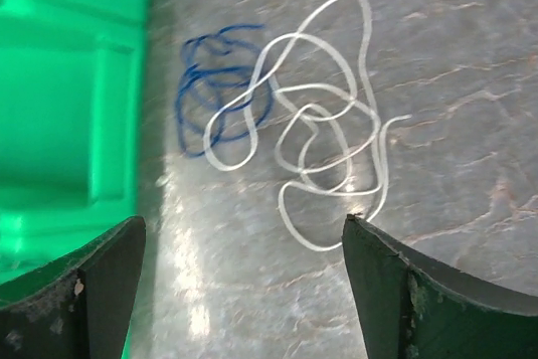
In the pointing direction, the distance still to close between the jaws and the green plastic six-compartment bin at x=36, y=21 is 11.3 cm.
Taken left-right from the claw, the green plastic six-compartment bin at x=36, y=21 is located 10.6 cm to the left.
